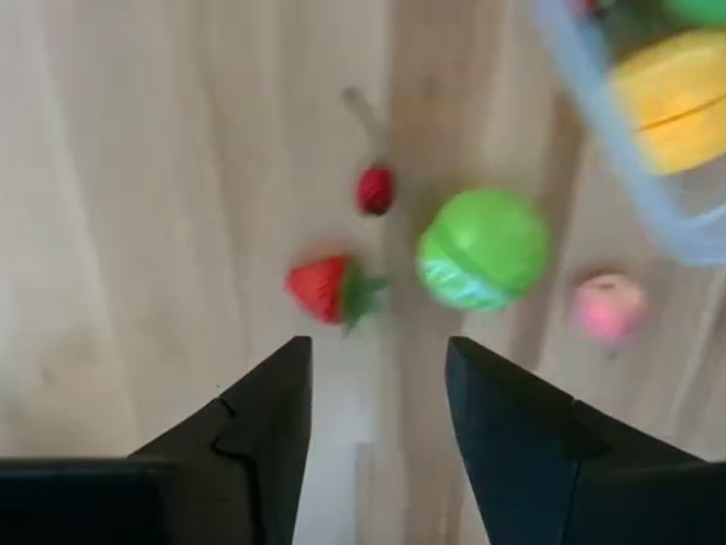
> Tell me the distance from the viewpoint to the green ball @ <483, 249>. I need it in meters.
0.20 m.
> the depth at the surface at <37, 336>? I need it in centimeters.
25 cm.
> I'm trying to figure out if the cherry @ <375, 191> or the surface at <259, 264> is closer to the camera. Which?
The cherry @ <375, 191>.
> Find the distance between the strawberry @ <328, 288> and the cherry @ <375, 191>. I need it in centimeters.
5 cm.
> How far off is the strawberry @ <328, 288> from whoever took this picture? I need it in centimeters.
22 cm.
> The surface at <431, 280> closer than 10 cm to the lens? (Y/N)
N.
